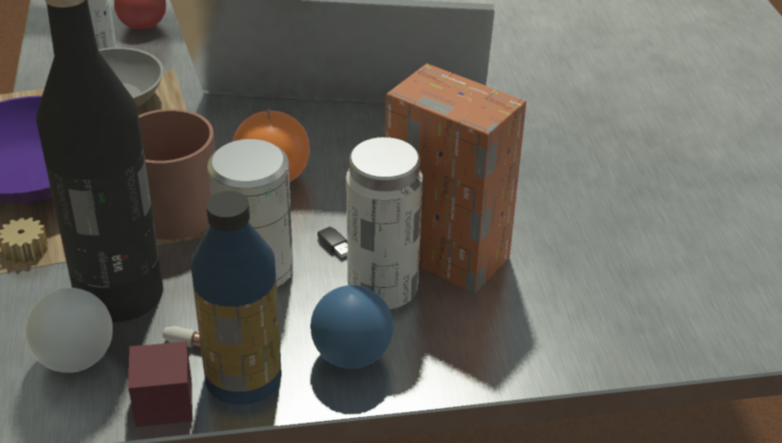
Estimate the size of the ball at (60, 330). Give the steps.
True size ≈ 6.4 cm
Opposite edges: (26, 330), (112, 330)
Size in the image = 112 − 26 = 86 px
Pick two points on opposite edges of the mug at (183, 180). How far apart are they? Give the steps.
True size ≈ 11.8 cm
Opposite edges: (173, 109), (191, 235)
Size in the image = √((191 − 173)² + (235 − 109)²) = 127 px
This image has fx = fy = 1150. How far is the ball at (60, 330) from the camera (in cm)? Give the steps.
Distance from the camera = focal length × true size ÷ size in the image = 1150 × 6.4 ÷ 86 = 85.6 cm
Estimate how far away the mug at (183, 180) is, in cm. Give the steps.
Distance from the camera = focal length × true size ÷ size in the image = 1150 × 11.8 ÷ 127 = 106.9 cm
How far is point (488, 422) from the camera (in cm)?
91.6
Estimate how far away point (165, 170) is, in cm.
100.1
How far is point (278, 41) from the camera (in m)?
1.126
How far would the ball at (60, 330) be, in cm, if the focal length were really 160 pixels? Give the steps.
Distance from the camera = focal length × true size ÷ size in the image = 160 × 6.4 ÷ 86 = 11.9 cm
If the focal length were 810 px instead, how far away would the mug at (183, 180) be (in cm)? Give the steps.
Distance from the camera = focal length × true size ÷ size in the image = 810 × 11.8 ÷ 127 = 75.3 cm
